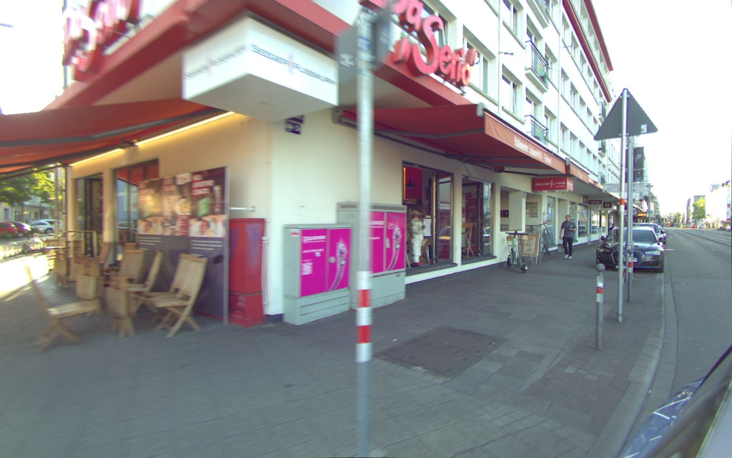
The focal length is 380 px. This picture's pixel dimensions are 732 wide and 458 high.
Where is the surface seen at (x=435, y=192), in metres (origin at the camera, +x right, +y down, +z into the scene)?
(1.83, -0.77, 9.28)

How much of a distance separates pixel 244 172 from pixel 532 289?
6.52m

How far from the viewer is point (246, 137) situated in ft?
19.0

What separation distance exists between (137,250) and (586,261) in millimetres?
14800

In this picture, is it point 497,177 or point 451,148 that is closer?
point 451,148

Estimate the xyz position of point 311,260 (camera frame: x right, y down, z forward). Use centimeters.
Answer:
(-72, 49, 548)

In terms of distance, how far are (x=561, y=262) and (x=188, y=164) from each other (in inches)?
518

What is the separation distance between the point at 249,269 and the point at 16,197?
40640 mm

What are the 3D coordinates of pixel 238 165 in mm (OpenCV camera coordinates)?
(-1926, -898, 5937)

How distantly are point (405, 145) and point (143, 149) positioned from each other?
565 cm

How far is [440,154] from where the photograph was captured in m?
9.23

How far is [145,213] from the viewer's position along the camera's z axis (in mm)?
7064

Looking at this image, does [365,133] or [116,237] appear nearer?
[365,133]

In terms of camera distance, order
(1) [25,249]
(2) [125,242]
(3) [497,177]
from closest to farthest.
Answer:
(2) [125,242] → (3) [497,177] → (1) [25,249]

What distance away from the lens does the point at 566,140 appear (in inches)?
856

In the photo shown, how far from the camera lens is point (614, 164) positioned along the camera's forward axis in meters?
38.8

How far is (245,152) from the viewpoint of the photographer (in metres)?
5.79

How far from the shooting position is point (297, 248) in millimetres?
5367

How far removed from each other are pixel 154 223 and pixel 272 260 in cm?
295

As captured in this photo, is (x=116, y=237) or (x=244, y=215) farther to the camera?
(x=116, y=237)

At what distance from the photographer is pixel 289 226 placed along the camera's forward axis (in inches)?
215

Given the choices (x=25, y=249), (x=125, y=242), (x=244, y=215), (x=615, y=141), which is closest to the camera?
(x=244, y=215)

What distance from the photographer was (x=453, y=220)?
396 inches
